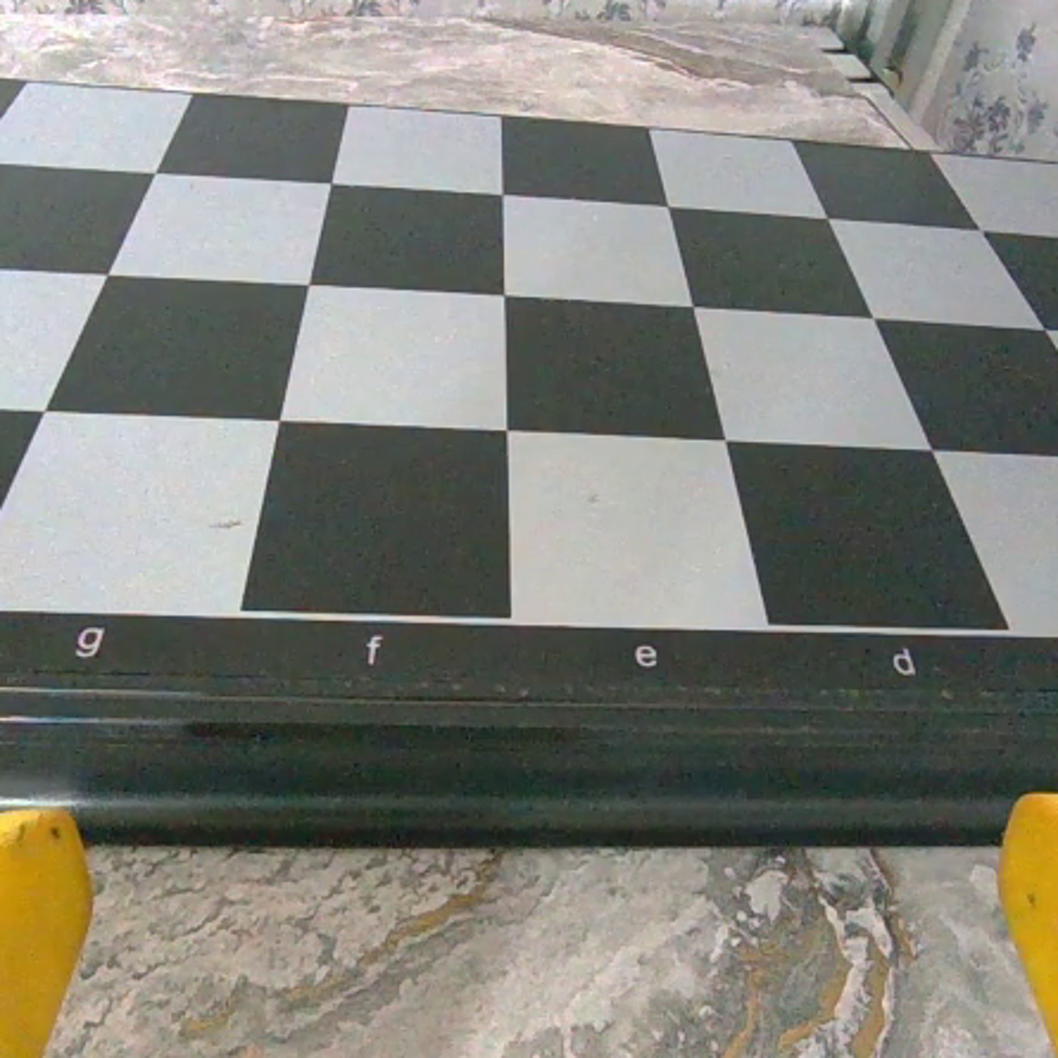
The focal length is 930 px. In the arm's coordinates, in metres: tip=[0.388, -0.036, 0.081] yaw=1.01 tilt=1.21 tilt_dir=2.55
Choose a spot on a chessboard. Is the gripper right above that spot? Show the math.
Chessboard: at (265, 462)
Going straight down, the gripper lands at: (511, 1026)
Gap right in the picture ≈ -0.045 m
Gap up in the picture ≈ 0.073 m
Picture right, in the arm's axes = (cos(yaw), sin(yaw)) = (cos(1.01), sin(1.01)) = (0.532, 0.847)
Picture up, in the arm's axes = (-sin(yaw), cos(yaw)) = (-0.847, 0.532)
Move = gap right × picture right + gap up × picture up = -0.045 × (0.532, 0.847) + 0.073 × (-0.847, 0.532) = (-0.086, 0.001) m
Target = tip + move = (0.388, -0.036) + (-0.086, 0.001) = (0.302, -0.035) m
Length of the move = √((-0.086)² + 0.001²) = 0.086 m
Lined up (within 0.02 m)? 0.086 ≥ 0.02, so no
